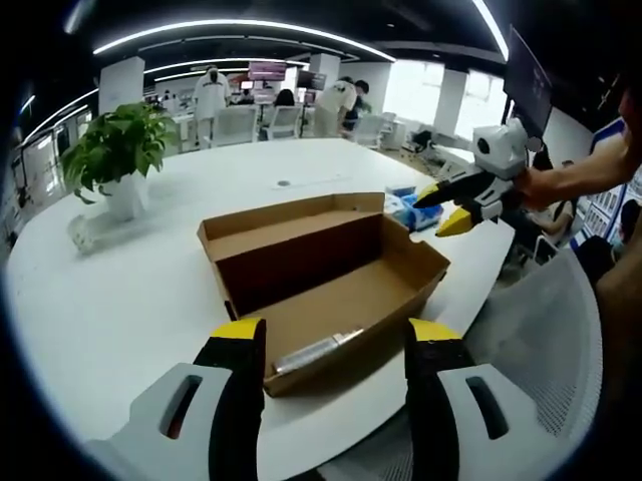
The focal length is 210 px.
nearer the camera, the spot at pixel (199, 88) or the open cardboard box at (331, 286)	open cardboard box at (331, 286)
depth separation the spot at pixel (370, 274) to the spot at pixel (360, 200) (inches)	2.2
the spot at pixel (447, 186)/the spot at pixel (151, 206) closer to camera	spot at pixel (447, 186)
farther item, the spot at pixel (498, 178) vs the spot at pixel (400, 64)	spot at pixel (400, 64)
